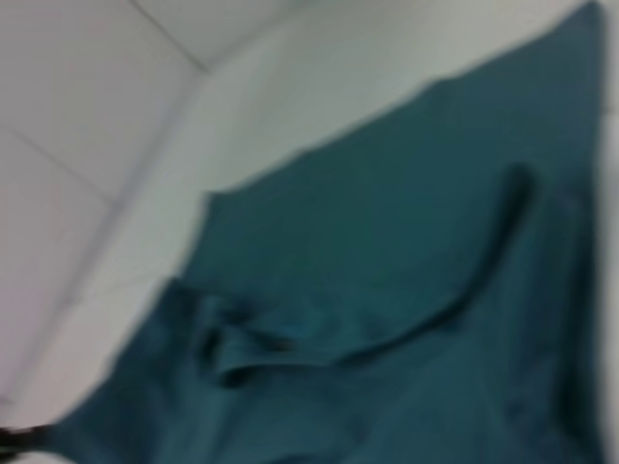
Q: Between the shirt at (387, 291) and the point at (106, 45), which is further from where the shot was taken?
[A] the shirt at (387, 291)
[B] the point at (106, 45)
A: [B] the point at (106, 45)
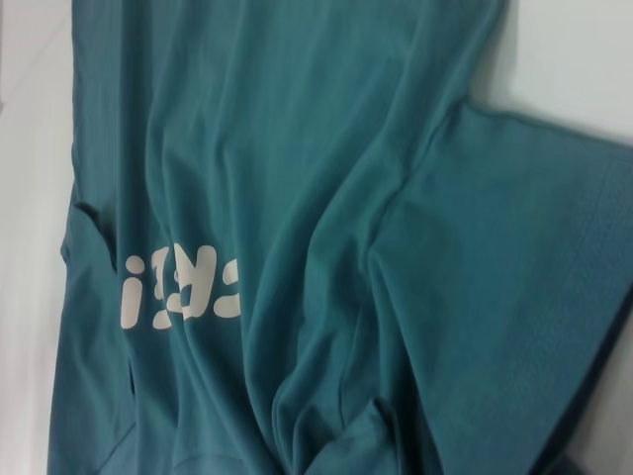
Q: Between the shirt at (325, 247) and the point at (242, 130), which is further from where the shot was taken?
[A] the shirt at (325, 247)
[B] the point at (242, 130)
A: [B] the point at (242, 130)
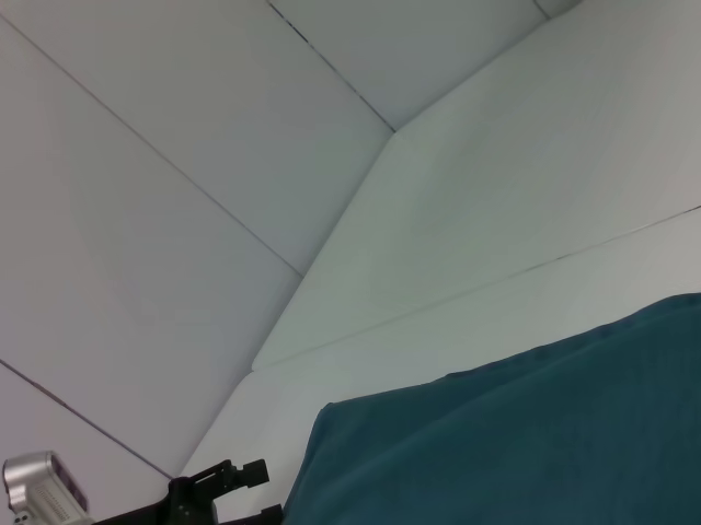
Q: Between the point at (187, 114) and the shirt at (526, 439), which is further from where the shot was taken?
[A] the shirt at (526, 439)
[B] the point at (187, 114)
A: [B] the point at (187, 114)
